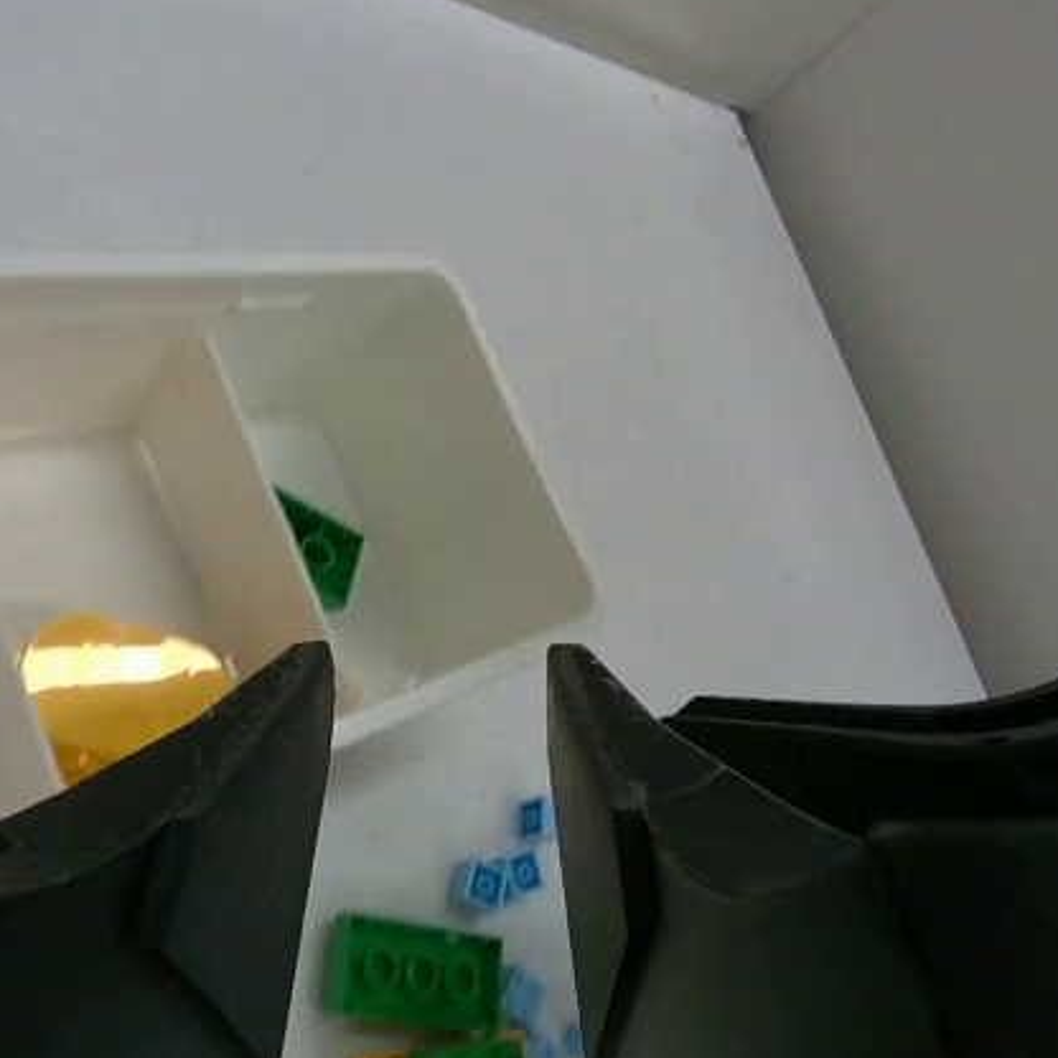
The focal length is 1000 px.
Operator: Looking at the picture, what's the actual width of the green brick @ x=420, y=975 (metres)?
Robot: 0.030
